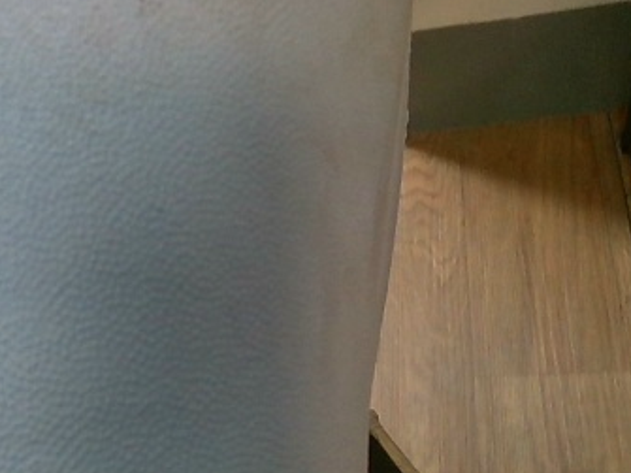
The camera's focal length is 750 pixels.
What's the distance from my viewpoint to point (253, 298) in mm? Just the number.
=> 62
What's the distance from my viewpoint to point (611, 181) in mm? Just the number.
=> 642
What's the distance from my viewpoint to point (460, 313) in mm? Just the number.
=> 600
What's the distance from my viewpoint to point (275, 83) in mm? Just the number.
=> 63
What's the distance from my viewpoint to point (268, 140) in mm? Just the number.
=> 62
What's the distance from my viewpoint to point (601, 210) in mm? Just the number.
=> 630
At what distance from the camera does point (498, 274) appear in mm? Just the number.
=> 614
